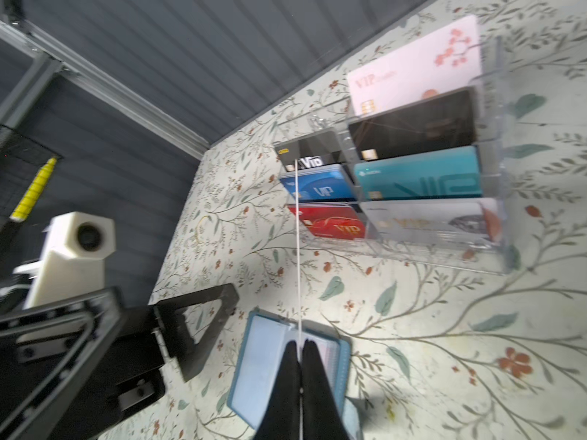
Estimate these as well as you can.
What distance separates point [383, 326] from point [386, 316] in mm?
Answer: Straight-line distance, point [383, 326] to point [386, 316]: 8 millimeters.
For this image, determine the depth of point [189, 365]. (in mm)
Answer: In this image, the depth of point [189, 365] is roughly 203 millimeters.
What's the distance to point [242, 394] from the camera position in mm?
Answer: From where the picture was taken, point [242, 394] is about 292 millimeters away.
Identify whichever of point [506, 88] and point [69, 144] lies farther from the camera.
Answer: As for point [506, 88] and point [69, 144], the farther away is point [69, 144].
Point [386, 316] is how far from the camera in mm?
Answer: The distance between the lens and point [386, 316] is 215 millimeters.
